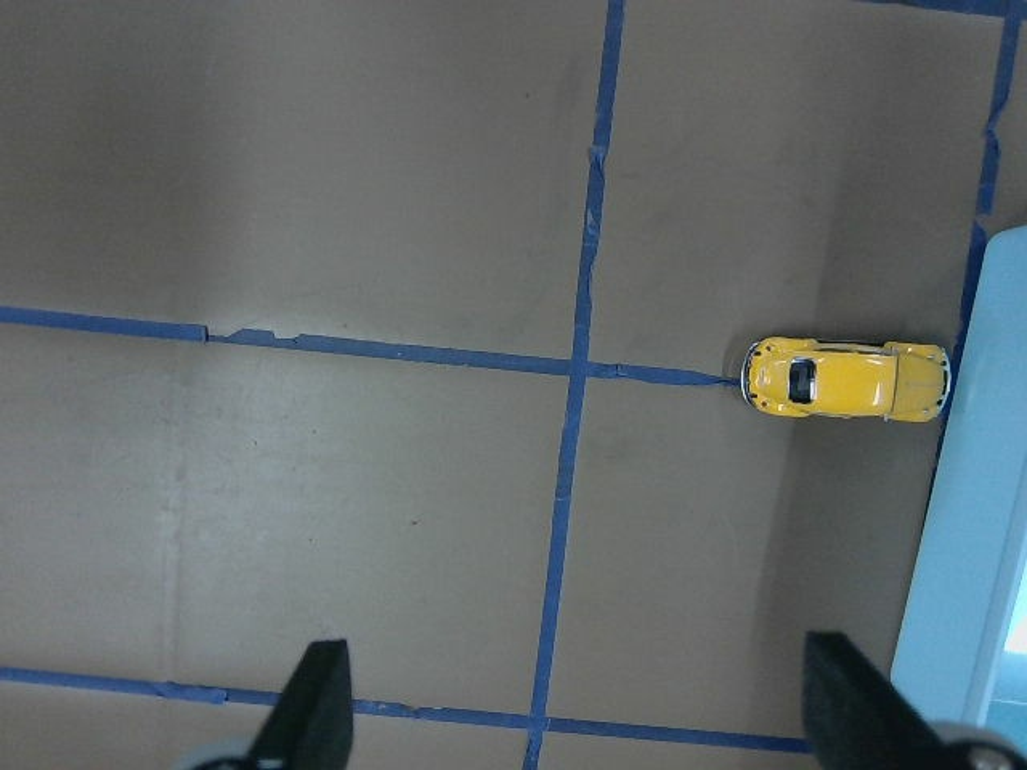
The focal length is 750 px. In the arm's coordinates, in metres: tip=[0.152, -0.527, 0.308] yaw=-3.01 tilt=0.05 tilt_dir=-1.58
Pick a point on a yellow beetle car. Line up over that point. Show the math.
Yellow beetle car: pixel (793, 377)
Where the gripper would land: (534, 446)
Offset right in the picture: about 0.153 m
Offset up in the picture: about 0.042 m
Picture right, in the arm's axes = (cos(yaw), sin(yaw)) = (cos(-3.01), sin(-3.01)) = (-0.991, -0.131)
Picture up, in the arm's axes = (-sin(yaw), cos(yaw)) = (0.131, -0.991)
Move = offset right * picture right + offset up * picture up = 0.153 * (-0.991, -0.131) + 0.042 * (0.131, -0.991) = (-0.146, -0.062) m
Goal = tip + move = (0.152, -0.527) + (-0.146, -0.062) = (0.006, -0.589) m
Length of the move = sqrt((-0.146)^2 + (-0.062)^2) = 0.159 m
Lined up already (within 0.02 m)? 0.159 >= 0.02, so no
